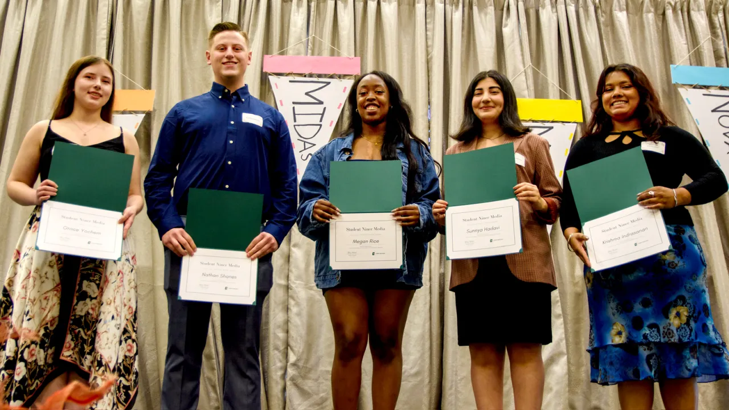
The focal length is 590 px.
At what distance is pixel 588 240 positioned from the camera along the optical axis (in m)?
1.87

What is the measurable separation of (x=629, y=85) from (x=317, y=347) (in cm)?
187

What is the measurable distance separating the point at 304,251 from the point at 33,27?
197cm

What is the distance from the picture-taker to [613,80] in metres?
2.08

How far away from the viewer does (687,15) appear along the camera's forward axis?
3.62m

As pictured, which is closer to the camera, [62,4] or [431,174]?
[431,174]

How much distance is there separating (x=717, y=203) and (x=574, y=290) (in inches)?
41.3

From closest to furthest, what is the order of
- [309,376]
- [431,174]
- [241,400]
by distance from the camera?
[241,400]
[431,174]
[309,376]

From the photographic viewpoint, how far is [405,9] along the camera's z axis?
3.48 meters

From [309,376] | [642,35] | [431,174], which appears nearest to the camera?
[431,174]

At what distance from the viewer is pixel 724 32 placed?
361 centimetres

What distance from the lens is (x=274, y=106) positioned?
10.7 feet

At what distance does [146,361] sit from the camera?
2924 mm

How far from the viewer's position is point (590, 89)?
11.4ft

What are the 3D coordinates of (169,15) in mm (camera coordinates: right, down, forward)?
(-1101, -1069, 3324)

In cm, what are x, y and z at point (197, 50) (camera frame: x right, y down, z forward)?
(-94, -87, 332)

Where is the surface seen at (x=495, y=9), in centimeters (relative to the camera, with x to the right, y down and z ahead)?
(78, -117, 353)

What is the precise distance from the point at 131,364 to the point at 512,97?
159 cm

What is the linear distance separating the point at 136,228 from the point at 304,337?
1.04 m

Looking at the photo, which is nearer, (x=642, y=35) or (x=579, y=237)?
(x=579, y=237)

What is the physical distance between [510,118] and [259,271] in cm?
102

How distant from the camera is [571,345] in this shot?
10.2ft
